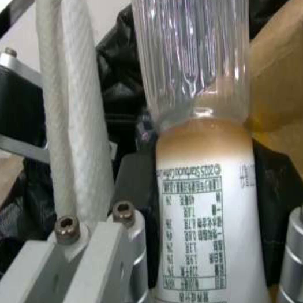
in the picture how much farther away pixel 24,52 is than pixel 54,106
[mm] 774
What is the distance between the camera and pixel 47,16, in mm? 118
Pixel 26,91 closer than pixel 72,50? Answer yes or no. No
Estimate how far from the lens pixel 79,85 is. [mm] 123
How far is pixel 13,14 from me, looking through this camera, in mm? 194
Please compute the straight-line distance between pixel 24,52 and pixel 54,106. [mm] 872
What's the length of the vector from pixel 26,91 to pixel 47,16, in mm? 64
